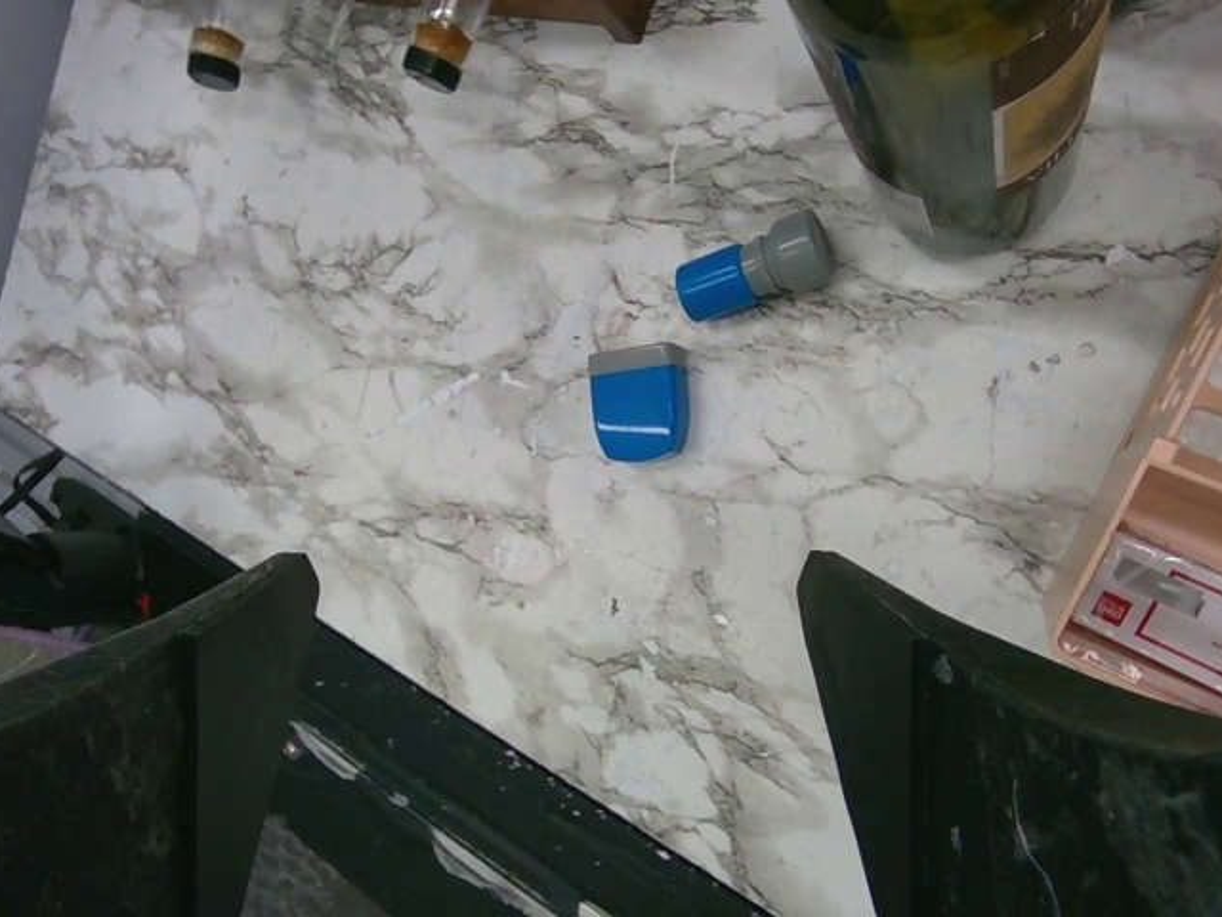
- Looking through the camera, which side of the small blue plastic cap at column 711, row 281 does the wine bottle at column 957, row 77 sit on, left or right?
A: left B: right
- B
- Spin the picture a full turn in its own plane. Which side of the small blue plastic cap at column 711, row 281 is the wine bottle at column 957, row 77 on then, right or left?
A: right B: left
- A
